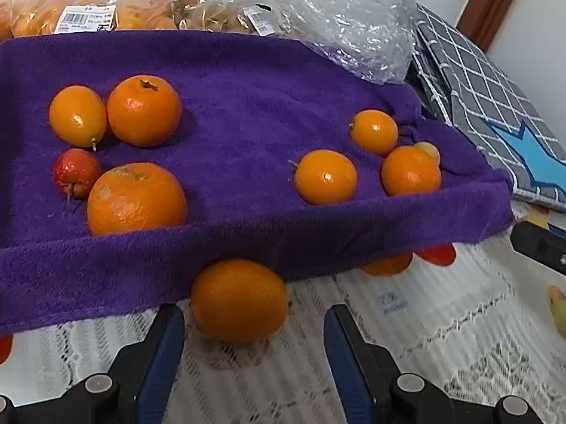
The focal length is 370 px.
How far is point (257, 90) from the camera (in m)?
0.279
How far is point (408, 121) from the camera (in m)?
0.272
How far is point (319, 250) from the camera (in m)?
0.157
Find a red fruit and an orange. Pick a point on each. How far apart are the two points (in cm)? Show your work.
Red fruit: at (75, 168), depth ≈ 15.2 cm
Orange: at (237, 300), depth ≈ 12.5 cm
Difference across the image ≈ 9.2 cm
Depth difference = 15.2 - 12.5 = 2.7 cm
Straight-line distance = √(difference across the image² + depth difference²) = √(9.2² + 2.7²) = 9.6 cm
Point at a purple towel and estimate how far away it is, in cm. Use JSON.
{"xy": [2, 257], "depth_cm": 9.7}
